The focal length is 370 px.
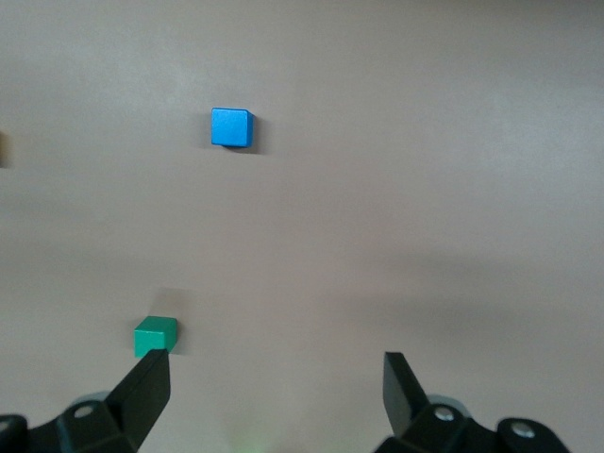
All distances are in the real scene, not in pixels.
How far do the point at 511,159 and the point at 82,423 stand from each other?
60.3 cm

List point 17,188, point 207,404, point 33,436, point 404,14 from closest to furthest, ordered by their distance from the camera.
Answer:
point 33,436
point 404,14
point 17,188
point 207,404

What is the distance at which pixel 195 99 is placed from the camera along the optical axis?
1.759 feet

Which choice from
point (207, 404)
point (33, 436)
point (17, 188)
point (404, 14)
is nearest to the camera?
point (33, 436)

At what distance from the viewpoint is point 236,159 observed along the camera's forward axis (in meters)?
0.554

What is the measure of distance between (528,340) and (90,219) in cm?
74.4

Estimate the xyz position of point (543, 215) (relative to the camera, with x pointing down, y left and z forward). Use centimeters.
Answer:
(-1.9, -37.1, 56.3)

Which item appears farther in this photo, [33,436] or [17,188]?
[17,188]

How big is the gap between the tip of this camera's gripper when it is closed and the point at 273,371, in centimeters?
50.3

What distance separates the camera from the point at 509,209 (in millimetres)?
562

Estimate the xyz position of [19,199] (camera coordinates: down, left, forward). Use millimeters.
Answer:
(-45, 451, 572)

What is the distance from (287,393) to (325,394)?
0.066m

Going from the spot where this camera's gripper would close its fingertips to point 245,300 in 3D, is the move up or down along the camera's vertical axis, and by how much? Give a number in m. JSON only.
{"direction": "down", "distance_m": 0.060}

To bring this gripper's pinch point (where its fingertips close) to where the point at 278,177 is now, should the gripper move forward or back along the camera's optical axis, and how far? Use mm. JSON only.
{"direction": "forward", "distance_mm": 394}

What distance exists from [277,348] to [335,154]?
33.6cm

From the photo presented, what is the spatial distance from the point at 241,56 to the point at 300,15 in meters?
0.101

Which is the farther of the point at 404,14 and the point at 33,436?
the point at 404,14

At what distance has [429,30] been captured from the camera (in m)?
0.511

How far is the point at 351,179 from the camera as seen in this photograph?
557mm

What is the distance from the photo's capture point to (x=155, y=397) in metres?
0.138

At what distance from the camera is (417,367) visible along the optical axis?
2.037 ft

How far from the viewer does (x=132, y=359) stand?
628 mm

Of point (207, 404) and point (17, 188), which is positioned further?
point (207, 404)

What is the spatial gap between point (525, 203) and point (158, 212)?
57.2 cm

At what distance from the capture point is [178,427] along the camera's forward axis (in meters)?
0.656

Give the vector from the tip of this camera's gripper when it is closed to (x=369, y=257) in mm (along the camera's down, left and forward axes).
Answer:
(-13, -114, 418)

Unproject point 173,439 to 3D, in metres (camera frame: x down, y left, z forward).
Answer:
(0.386, 0.240, 0.661)
